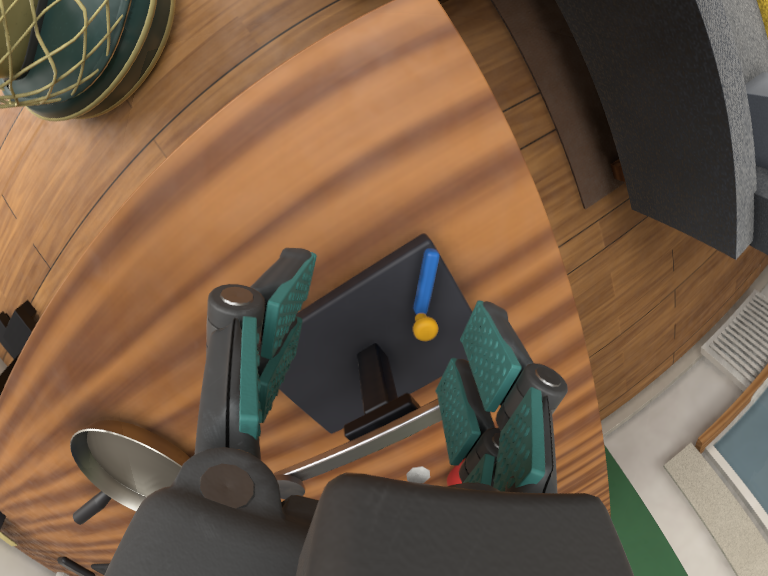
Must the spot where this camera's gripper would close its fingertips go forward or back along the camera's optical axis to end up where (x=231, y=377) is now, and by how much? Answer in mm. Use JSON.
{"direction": "back", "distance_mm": 71}

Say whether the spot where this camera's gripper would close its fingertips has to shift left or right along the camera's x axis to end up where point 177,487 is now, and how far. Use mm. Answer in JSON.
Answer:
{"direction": "left", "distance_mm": 28}

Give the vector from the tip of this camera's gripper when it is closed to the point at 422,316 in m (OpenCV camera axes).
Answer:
(0.027, -0.005, 0.095)

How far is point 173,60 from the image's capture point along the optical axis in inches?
28.07

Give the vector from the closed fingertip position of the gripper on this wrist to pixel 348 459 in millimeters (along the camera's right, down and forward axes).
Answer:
(-20, 78, 56)

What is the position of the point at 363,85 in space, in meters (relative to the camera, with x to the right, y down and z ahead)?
(-0.013, -0.124, 0.190)

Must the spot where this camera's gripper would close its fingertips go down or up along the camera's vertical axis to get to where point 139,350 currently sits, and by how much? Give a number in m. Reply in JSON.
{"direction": "down", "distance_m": 0.031}

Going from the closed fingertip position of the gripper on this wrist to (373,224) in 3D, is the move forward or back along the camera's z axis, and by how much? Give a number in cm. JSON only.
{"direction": "forward", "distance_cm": 9.7}

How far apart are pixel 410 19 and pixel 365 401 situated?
241 mm

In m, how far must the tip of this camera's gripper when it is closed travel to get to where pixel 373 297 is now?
0.102

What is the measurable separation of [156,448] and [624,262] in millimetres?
1575

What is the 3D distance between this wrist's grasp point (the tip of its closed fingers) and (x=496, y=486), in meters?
0.071

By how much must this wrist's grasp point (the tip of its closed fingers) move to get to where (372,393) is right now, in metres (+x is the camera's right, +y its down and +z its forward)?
(-0.006, 0.042, 0.076)

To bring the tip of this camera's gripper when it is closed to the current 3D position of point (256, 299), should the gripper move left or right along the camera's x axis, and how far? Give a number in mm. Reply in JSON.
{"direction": "left", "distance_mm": 33}

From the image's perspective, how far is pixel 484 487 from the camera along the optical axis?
0.031 metres

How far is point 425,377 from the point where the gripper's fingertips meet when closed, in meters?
0.152

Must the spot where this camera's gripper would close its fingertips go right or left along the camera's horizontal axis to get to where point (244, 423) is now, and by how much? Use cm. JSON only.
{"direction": "left", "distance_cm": 2.4}

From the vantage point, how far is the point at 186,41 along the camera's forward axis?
69.6 centimetres

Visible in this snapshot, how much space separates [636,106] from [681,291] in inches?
50.06

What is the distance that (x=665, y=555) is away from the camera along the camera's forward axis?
3.046 feet
